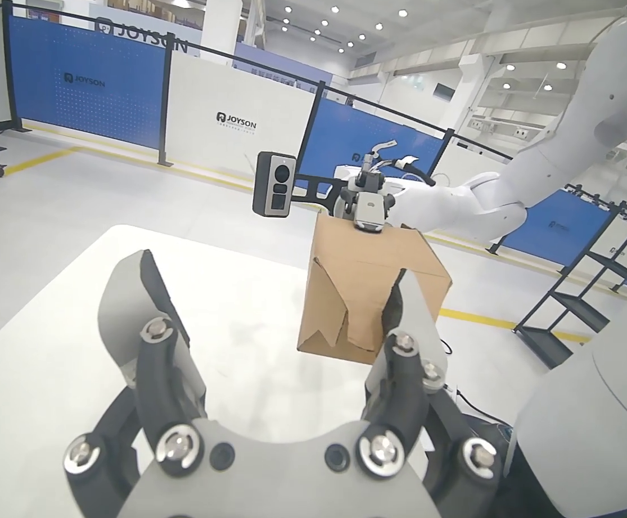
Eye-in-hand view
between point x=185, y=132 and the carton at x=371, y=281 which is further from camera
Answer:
point x=185, y=132
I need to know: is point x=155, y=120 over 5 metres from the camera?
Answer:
no
